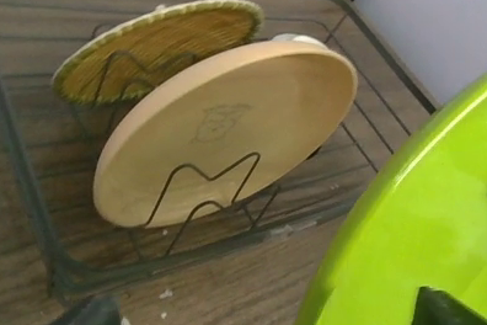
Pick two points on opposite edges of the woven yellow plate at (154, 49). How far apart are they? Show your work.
Actual size: about 16.6 cm
Edges: (62, 96), (246, 0)
Size in pixels = sqrt((246 - 62)^2 + (96 - 0)^2) = 208 px
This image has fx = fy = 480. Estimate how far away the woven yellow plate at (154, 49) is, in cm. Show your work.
Distance = focal length * actual size / size in pixels = 480 * 16.6 / 208 = 38.3 cm
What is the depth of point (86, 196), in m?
0.383
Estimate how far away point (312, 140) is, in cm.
40.9
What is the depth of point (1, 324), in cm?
29.9
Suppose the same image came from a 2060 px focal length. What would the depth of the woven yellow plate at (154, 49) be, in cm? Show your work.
Distance = focal length * actual size / size in pixels = 2060 * 16.6 / 208 = 164.4 cm
